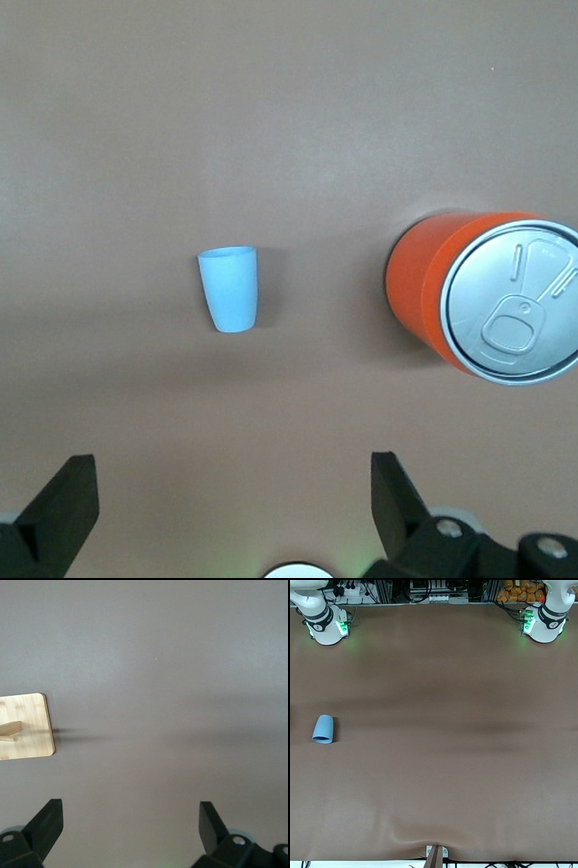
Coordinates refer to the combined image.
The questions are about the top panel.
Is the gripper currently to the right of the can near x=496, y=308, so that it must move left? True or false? False.
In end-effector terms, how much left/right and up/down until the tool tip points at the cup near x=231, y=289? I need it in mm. 30 millimeters to the left and 11 millimeters up.
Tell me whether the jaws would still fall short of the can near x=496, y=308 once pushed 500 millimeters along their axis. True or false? False.
